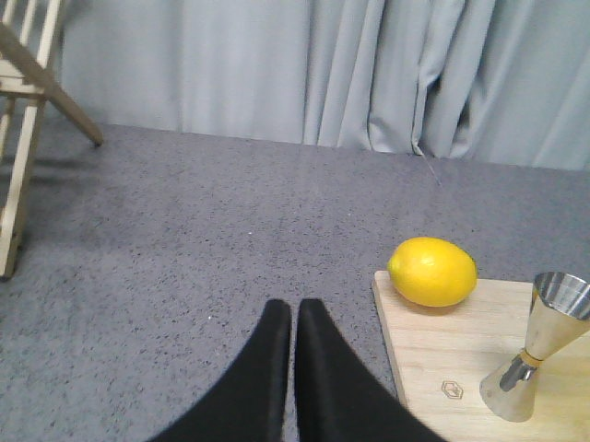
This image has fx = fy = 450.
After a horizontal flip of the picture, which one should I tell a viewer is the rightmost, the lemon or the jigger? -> the lemon
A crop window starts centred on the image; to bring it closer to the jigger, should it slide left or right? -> right
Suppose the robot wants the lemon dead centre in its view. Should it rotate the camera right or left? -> right
